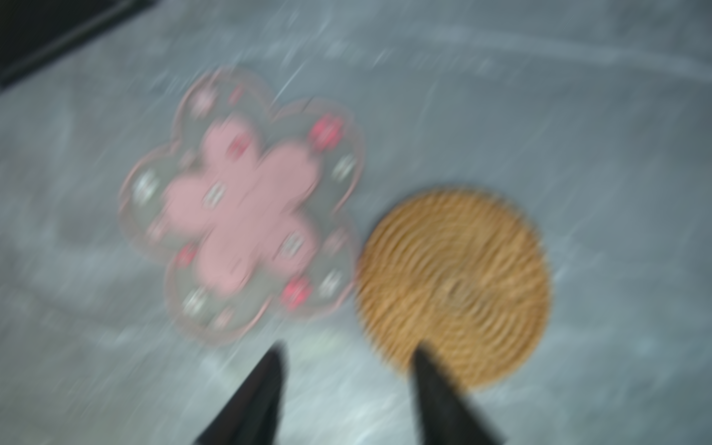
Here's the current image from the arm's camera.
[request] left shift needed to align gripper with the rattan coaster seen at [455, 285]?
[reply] no
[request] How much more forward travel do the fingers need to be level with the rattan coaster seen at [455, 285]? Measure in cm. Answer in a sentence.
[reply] In the pointing direction, the distance still to close between the jaws and the rattan coaster seen at [455, 285] is 4.9cm.
